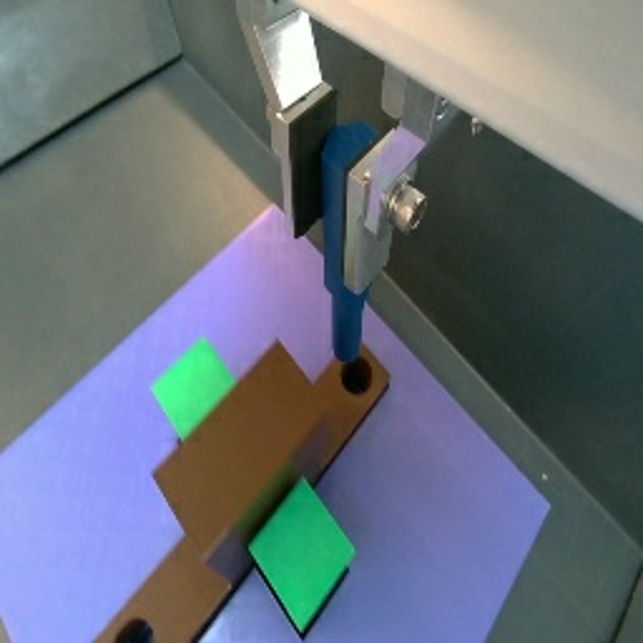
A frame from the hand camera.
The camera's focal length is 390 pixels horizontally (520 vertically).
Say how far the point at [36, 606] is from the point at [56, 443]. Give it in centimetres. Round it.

6 centimetres.

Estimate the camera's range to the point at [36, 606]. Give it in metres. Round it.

0.19 metres.

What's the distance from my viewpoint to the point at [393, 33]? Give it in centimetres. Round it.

8 centimetres.

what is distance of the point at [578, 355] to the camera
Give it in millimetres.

250 millimetres.

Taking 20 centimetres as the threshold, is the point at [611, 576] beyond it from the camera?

Yep.

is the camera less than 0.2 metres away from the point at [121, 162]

Nope.

